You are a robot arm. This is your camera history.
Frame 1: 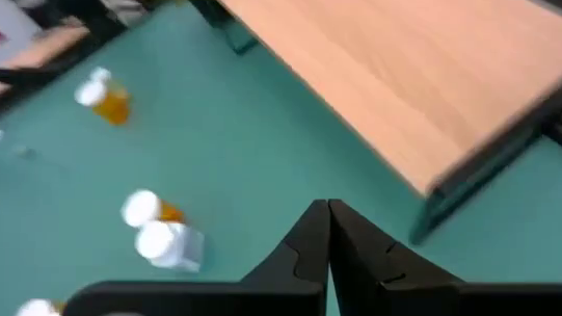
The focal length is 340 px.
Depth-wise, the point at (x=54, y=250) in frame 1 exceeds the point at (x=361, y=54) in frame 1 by 17.9 centimeters.
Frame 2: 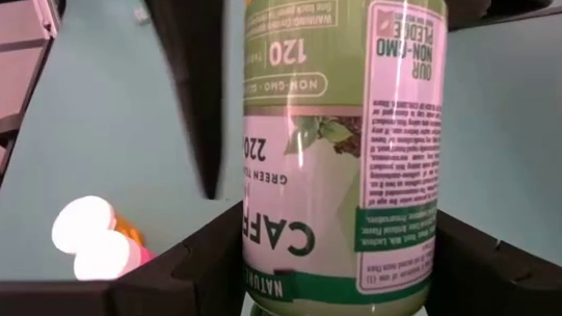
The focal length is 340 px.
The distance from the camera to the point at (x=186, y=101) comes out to 9.3 centimeters.
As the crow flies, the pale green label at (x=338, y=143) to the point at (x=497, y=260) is 3.8 centimeters.
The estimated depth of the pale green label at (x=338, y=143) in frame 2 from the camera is 6.7 centimeters.
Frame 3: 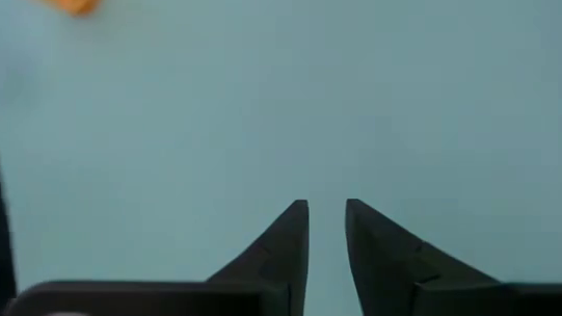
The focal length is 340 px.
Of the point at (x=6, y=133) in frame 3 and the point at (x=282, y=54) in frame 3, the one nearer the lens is the point at (x=282, y=54) in frame 3.
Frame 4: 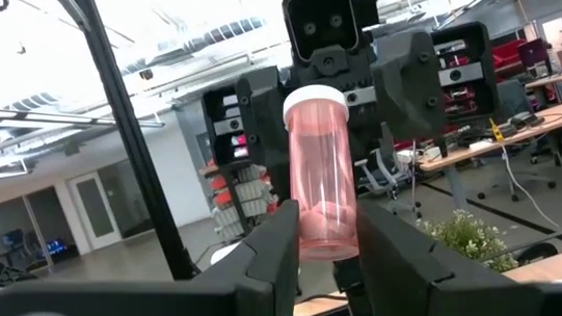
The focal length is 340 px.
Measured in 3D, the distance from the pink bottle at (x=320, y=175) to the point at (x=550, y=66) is 462.7 centimeters.
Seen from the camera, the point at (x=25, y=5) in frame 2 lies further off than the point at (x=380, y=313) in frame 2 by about 46.2 centimeters.
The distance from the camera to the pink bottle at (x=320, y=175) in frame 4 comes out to 11.0 centimeters.
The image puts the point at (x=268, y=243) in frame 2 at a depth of 7.4 centimeters.
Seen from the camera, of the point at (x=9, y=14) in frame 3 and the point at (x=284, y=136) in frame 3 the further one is the point at (x=9, y=14) in frame 3.
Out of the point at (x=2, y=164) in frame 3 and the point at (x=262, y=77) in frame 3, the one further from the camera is the point at (x=2, y=164) in frame 3.
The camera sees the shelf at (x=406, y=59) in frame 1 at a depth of 28.7 centimeters.
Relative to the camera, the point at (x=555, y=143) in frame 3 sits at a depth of 14.1 centimeters.
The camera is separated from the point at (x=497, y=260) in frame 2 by 6.3 centimeters.
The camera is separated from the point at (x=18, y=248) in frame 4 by 499.6 centimeters.
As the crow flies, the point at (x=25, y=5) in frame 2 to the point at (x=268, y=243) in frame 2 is 66.0 centimeters.
